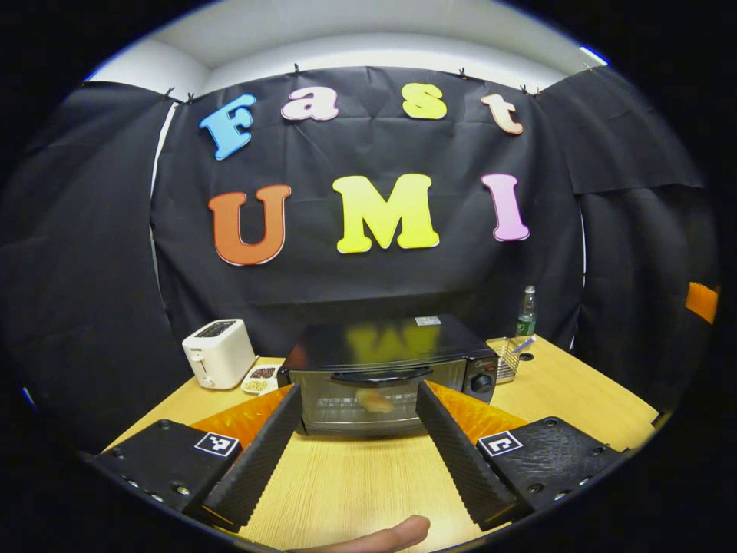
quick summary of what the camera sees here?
A two-jaw gripper faces a toaster oven on a wooden table, with a white toaster to the left and colorful letters on a black curtain behind.

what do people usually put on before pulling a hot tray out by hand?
Oven mitts

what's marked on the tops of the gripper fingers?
Each one has a black and white square fiducial-style tag.

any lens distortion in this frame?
Yes, strong fisheye with dark corners

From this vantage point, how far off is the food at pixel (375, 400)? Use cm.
about 31.3 cm

